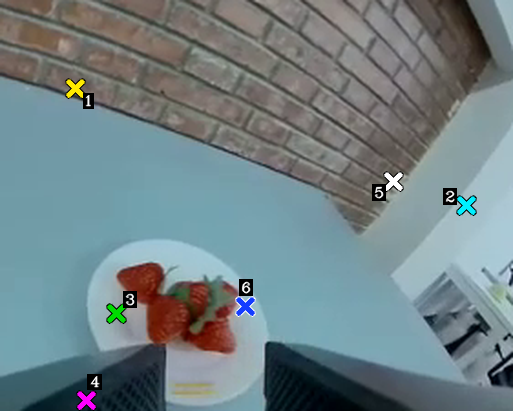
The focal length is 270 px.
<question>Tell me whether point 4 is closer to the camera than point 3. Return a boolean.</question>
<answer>true</answer>
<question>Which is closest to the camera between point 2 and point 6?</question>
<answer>point 6</answer>
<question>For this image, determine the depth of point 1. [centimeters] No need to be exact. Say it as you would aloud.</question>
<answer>forty-two centimetres</answer>
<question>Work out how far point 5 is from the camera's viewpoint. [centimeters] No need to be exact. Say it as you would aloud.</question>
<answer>ninety-two centimetres</answer>
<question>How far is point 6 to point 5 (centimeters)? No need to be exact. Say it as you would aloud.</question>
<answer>eighty-five centimetres</answer>
